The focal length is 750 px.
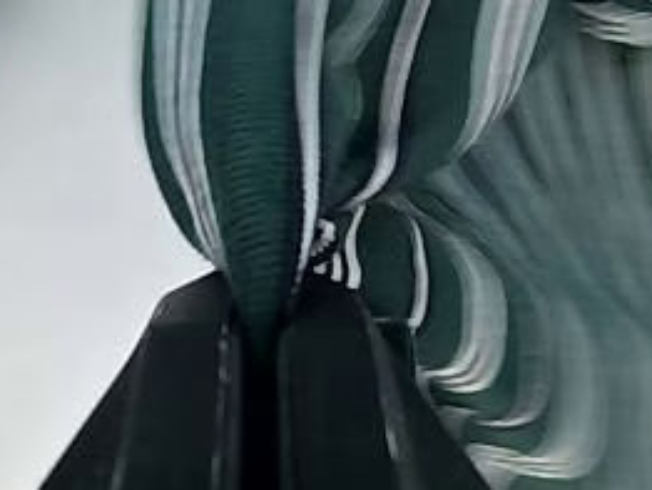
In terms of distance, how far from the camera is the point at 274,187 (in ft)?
0.271

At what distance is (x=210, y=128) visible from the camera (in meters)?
0.083

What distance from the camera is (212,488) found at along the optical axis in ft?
0.189

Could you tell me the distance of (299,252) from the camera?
3.20 inches

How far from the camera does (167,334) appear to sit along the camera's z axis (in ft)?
0.232

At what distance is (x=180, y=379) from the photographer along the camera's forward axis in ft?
0.215
